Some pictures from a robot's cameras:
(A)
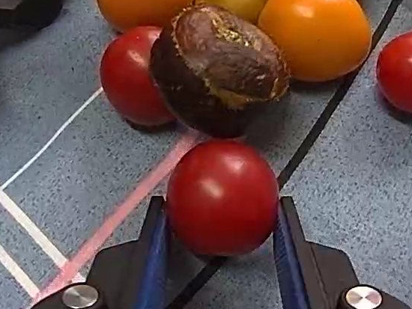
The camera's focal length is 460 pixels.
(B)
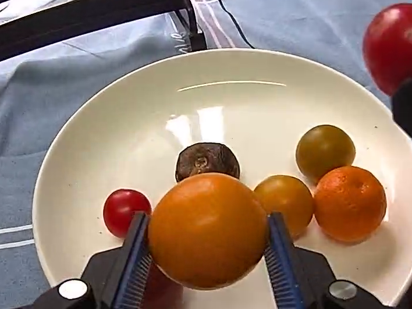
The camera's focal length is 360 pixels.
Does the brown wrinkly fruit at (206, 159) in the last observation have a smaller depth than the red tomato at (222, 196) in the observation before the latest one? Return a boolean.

False

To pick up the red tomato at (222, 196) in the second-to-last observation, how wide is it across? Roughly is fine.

Roughly 0.03 m.

